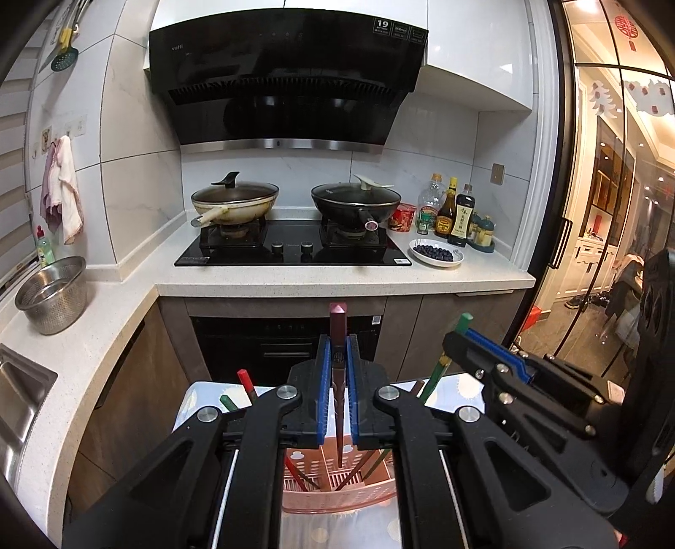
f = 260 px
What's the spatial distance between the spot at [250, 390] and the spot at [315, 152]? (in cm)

Roughly 105.8 centimetres.

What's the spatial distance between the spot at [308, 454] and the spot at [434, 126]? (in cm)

Roughly 132.4 centimetres.

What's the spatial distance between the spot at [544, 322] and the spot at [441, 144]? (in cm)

Roughly 202.5 centimetres.

